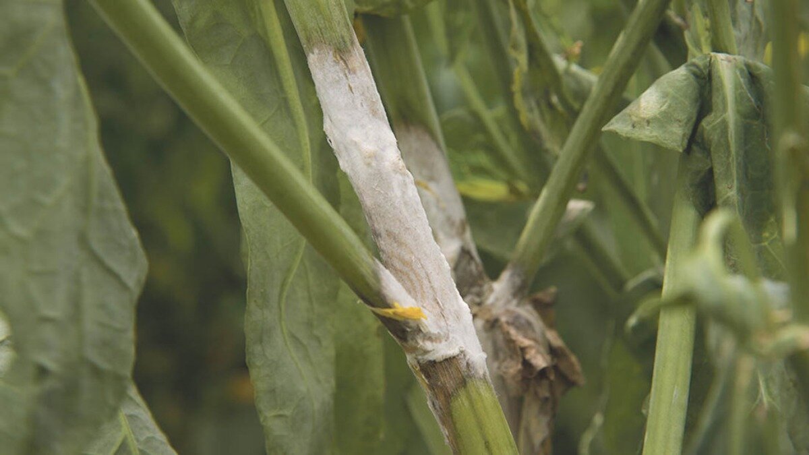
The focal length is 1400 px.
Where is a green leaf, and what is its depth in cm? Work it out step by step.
Location: (719, 131)
Edge pixels: (677, 69), (782, 274)
Span in pixels = √((782 − 677)² + (274 − 69)²) = 230 px
Physical span ≈ 6.1 cm
Distance = focal length × physical span / span in pixels = 1400 × 6.1 / 230 = 37.1 cm
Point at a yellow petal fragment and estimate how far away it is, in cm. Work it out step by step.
Location: (400, 313)
Edge pixels: (371, 310), (426, 315)
Span in pixels = √((426 − 371)² + (315 − 310)²) = 55 px
Physical span ≈ 1.4 cm
Distance = focal length × physical span / span in pixels = 1400 × 1.4 / 55 = 35.6 cm
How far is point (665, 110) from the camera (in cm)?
37.1
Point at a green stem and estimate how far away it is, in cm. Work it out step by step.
Location: (675, 334)
Edge pixels: (665, 452), (687, 152)
Span in pixels = √((687 − 665)² + (452 − 152)²) = 301 px
Physical span ≈ 7.7 cm
Distance = focal length × physical span / span in pixels = 1400 × 7.7 / 301 = 35.8 cm
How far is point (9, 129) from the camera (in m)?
0.305
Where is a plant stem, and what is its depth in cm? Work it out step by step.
Location: (423, 146)
Edge pixels: (379, 18), (476, 302)
Span in pixels = √((476 − 379)² + (302 − 18)²) = 300 px
Physical span ≈ 9.5 cm
Distance = focal length × physical span / span in pixels = 1400 × 9.5 / 300 = 44.3 cm
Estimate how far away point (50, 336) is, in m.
0.305
